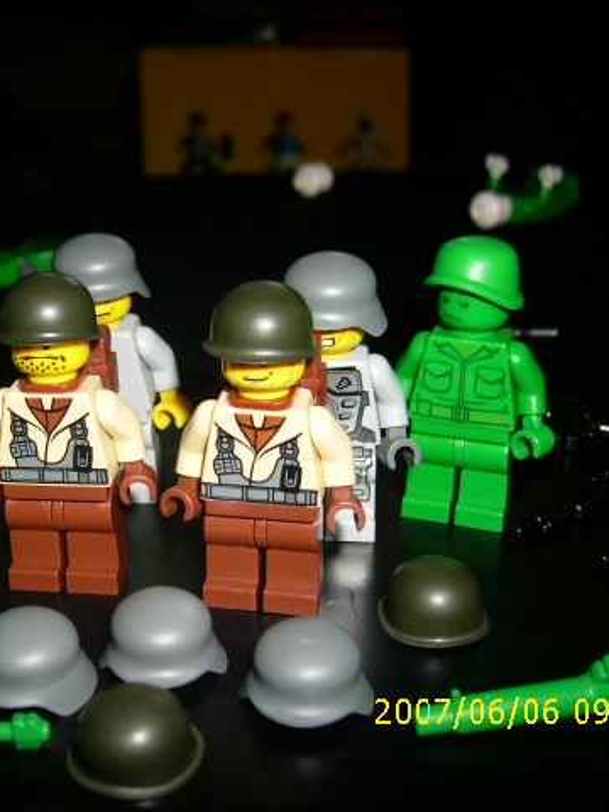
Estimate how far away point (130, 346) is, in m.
0.152
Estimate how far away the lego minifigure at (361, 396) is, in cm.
14.6
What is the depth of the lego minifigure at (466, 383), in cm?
14.7
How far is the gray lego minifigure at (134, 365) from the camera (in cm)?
16.0
